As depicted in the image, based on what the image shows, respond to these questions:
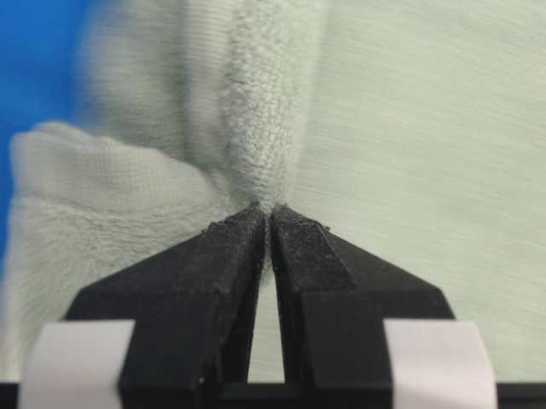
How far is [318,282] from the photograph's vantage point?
8.9 centimetres

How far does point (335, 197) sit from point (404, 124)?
4.0 centimetres

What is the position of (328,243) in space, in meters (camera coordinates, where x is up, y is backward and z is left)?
(-0.009, -0.118, -0.014)

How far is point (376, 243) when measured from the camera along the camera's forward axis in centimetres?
22.4

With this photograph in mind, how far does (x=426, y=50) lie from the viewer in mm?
208

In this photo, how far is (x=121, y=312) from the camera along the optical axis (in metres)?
0.078

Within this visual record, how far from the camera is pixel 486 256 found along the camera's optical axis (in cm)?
22.5

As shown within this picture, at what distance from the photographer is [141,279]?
0.091 m

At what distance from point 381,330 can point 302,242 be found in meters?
0.045

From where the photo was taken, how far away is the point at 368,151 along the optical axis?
217 millimetres

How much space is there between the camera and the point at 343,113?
0.214m

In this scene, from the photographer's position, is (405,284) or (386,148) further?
(386,148)

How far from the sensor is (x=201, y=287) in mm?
83

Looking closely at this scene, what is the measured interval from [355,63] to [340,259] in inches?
4.88

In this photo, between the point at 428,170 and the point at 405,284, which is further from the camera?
the point at 428,170

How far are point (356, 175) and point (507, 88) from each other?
0.067 meters

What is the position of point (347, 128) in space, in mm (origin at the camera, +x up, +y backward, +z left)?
(29, -215, -33)

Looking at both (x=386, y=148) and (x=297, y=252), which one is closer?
(x=297, y=252)

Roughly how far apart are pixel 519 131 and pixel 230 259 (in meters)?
0.164

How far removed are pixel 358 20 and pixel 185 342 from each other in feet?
0.551

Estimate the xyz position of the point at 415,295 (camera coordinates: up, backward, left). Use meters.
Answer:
(-0.014, -0.082, -0.023)
